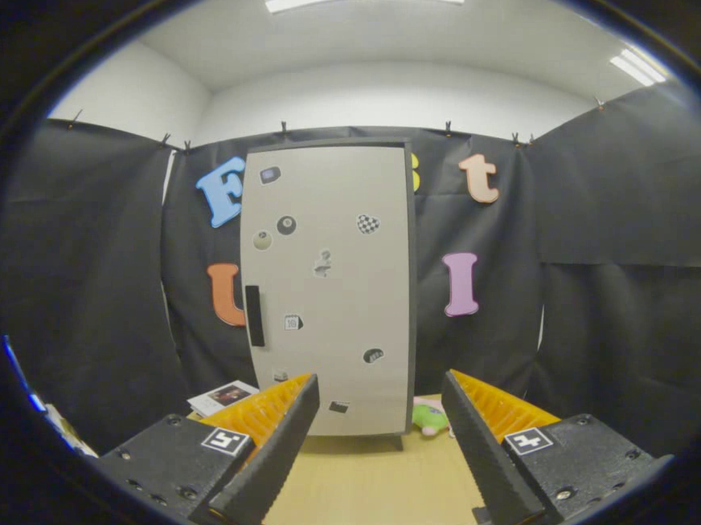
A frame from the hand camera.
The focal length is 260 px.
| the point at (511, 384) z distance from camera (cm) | 101.8 |
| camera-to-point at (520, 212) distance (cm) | 107.4 |
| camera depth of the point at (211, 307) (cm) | 115.7 |
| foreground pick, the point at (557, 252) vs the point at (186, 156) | point at (557, 252) |
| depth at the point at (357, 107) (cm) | 120.8 |
